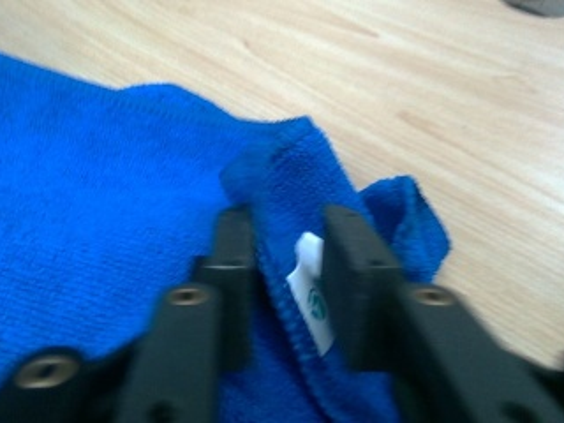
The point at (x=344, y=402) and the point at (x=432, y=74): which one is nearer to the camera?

The point at (x=344, y=402)

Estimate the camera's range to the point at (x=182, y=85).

18.2 cm

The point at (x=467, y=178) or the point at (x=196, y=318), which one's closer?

The point at (x=196, y=318)

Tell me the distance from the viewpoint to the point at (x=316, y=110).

18.0 cm

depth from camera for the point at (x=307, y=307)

9.7 cm

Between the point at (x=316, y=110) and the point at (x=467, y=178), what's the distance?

7.2 cm

